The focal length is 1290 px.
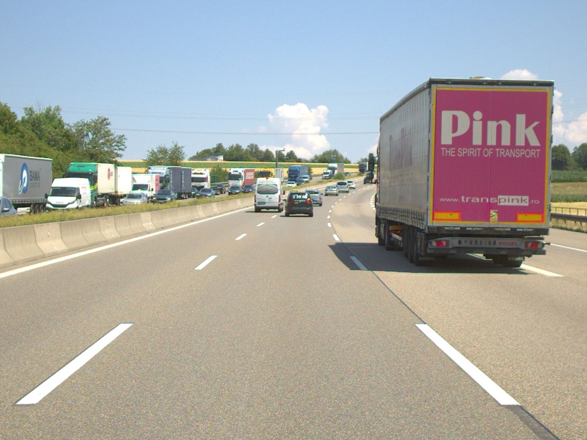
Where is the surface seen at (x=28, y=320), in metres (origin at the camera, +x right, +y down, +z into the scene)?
(-3.30, 1.24, 16.08)

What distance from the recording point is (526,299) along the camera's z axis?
66.0 feet

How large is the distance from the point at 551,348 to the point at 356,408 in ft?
15.3

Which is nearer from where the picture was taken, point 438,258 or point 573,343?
point 573,343

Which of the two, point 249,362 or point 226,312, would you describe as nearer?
point 249,362

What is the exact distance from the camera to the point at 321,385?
10.7 metres

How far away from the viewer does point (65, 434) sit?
333 inches

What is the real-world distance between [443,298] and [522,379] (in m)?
9.12

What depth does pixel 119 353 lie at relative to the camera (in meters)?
12.8

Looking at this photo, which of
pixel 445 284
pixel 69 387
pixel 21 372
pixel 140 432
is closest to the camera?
pixel 140 432

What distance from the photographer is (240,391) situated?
33.9 feet

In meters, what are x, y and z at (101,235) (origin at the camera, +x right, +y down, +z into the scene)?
(-5.96, 0.47, 40.01)

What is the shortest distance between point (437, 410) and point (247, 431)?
1.65m

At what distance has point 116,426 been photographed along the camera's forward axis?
344 inches

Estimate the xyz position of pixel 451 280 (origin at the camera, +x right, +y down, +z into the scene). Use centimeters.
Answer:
(299, 114, 2436)

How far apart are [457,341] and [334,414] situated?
5068 millimetres

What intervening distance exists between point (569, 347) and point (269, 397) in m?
4.75

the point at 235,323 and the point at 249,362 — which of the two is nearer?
the point at 249,362

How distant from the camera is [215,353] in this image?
42.3ft

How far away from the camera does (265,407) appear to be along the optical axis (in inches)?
377

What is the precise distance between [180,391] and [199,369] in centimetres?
141

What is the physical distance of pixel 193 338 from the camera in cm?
1417

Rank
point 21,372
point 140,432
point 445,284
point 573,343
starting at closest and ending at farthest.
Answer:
point 140,432, point 21,372, point 573,343, point 445,284
